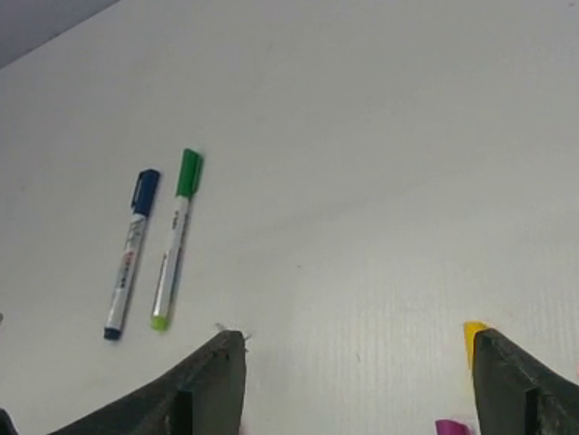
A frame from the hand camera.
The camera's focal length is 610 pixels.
The estimated depth of the surface at (424, 221) from the camera is 336 millimetres.
The distance from the camera to the surface at (204, 182) comes out to 473 millimetres.
Comparing the surface at (267, 406) with the surface at (5, 196), the object at greater depth is the surface at (5, 196).
